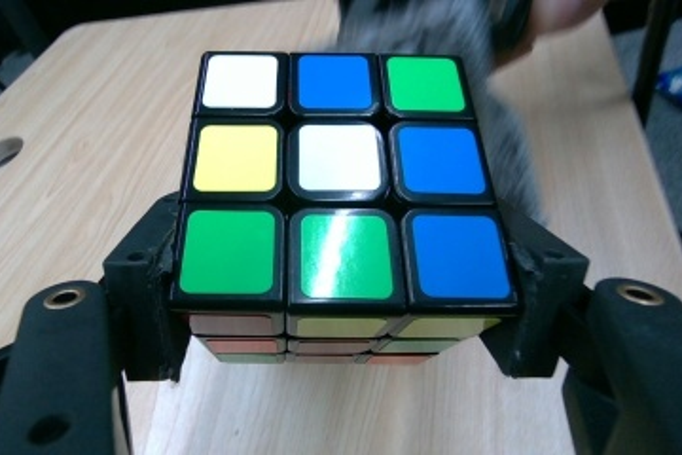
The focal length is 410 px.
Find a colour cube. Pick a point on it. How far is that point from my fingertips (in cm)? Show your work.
Where the fingertips would meet: at (336, 235), depth ≈ 11.2 cm
Colour cube: at (341, 256), depth ≈ 7.8 cm
Forward = object depth - fingertip depth = 7.8 - 11.2 = -3.4 cm
Right of the fingertips ≈ -0.2 cm
Down from the fingertips ≈ 0.4 cm
Distance = √(forward² + right² + down²) = √((-3.4)² + (-0.2)² + 0.4²) = 3.4 cm
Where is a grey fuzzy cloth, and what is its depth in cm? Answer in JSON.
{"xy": [434, 27], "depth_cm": 15.1}
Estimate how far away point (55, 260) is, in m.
0.288
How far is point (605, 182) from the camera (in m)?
0.231
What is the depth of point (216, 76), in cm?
9.6
